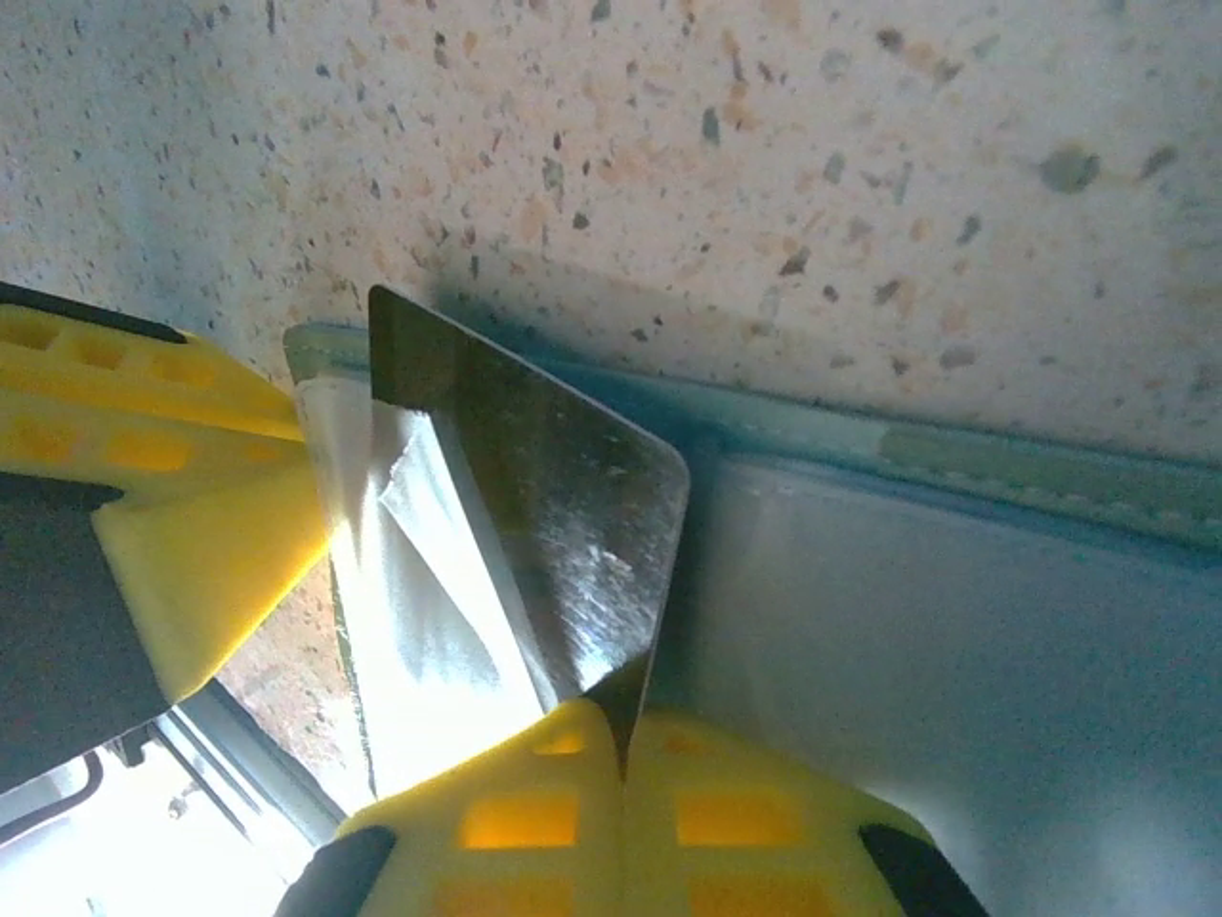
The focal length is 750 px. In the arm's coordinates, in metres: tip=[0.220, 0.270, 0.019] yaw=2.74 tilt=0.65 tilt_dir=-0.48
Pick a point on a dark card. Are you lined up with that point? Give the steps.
Dark card: pixel (554, 495)
Where the gripper would land if it went straight down: (662, 706)
Gap right in the picture ≈ -0.011 m
Gap up in the picture ≈ 0.030 m
Picture right, in the arm's axes = (cos(yaw), sin(yaw)) = (cos(2.74), sin(2.74)) = (-0.920, 0.391)
Picture up, in the arm's axes = (-sin(yaw), cos(yaw)) = (-0.391, -0.920)
Move = gap right · picture right + gap up · picture up = -0.011 · (-0.920, 0.391) + 0.030 · (-0.391, -0.920) = (-0.002, -0.032) m
New position = tip + move = (0.220, 0.270) + (-0.002, -0.032) = (0.218, 0.238) m
Distance to move = √((-0.002)² + (-0.032)²) = 0.032 m
Lined up (within 0.02 m)? 0.032 ≥ 0.02, so no
